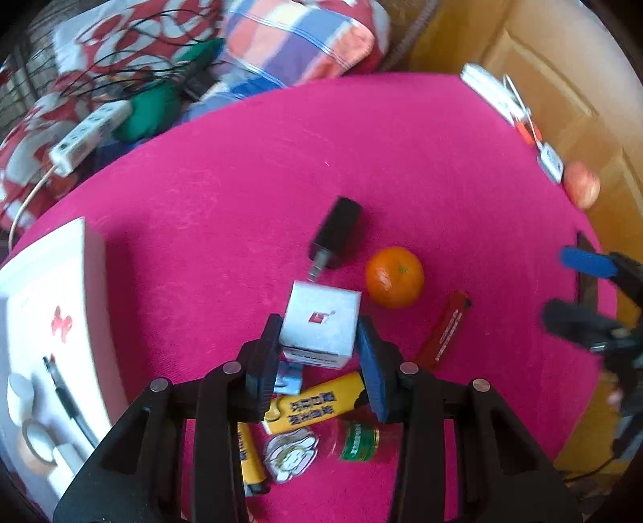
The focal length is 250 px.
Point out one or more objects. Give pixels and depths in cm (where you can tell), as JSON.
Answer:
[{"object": "white tray", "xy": [87, 282]}, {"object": "red lighter", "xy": [444, 332], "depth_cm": 15.5}, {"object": "small white box", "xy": [321, 324], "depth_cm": 10.1}, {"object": "green label", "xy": [358, 441], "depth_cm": 11.2}, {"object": "black plug", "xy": [337, 233], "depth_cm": 15.3}, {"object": "pink cloth", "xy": [362, 141], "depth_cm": 21.7}]

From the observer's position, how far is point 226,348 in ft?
0.48

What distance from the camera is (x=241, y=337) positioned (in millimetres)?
149

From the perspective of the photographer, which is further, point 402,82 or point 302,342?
point 402,82

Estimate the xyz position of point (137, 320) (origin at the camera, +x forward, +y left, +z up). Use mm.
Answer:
(142, 133, -43)

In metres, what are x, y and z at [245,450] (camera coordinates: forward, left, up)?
(0.115, 0.045, -0.117)

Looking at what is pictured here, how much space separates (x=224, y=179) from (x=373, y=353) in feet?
0.57

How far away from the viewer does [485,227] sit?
203 millimetres

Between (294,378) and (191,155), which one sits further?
(191,155)

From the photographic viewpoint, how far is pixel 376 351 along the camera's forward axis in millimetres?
88

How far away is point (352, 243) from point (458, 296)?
9.2 centimetres

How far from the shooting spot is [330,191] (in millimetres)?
193

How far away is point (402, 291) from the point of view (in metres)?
0.15

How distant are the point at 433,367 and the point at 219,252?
172mm

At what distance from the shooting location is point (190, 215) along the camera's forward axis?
0.569 ft

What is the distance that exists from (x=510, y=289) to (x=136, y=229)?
1.123ft

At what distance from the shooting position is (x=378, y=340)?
0.309 ft

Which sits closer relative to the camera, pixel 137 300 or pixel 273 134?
pixel 137 300
